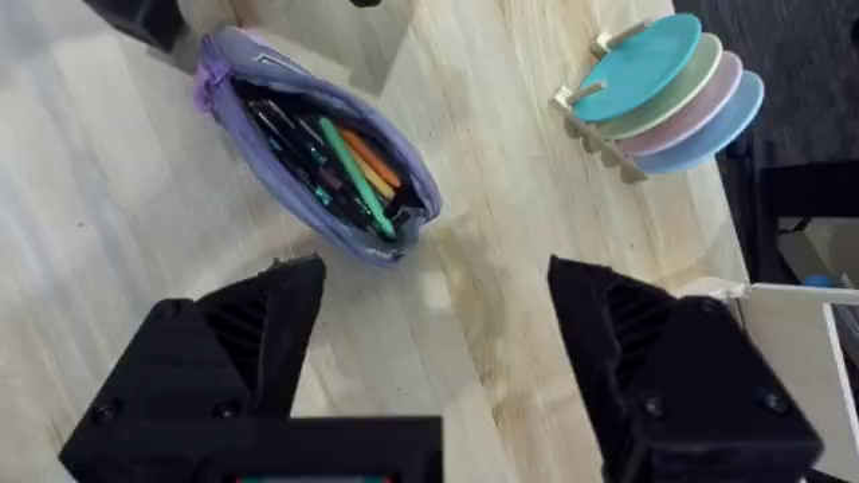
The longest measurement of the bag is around 201 millimeters.
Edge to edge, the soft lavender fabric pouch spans 87 millimeters.
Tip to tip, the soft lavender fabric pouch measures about 199 millimeters.
